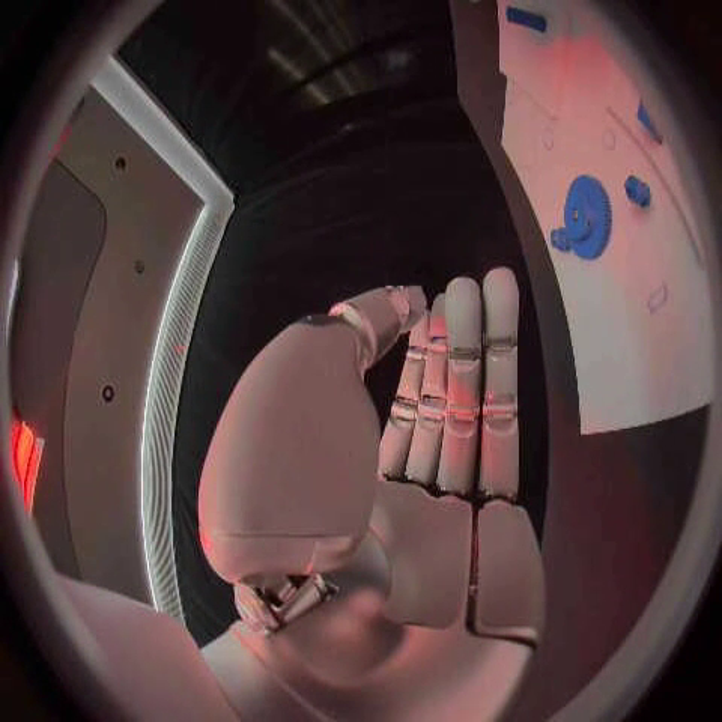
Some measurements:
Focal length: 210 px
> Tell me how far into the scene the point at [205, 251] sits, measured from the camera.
48.8 inches.
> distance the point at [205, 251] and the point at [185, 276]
I get 8.9 inches.
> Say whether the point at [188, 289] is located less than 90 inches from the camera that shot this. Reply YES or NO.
YES
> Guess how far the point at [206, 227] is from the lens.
48.2 inches or so.
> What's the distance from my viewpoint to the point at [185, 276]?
Roughly 44.4 inches.
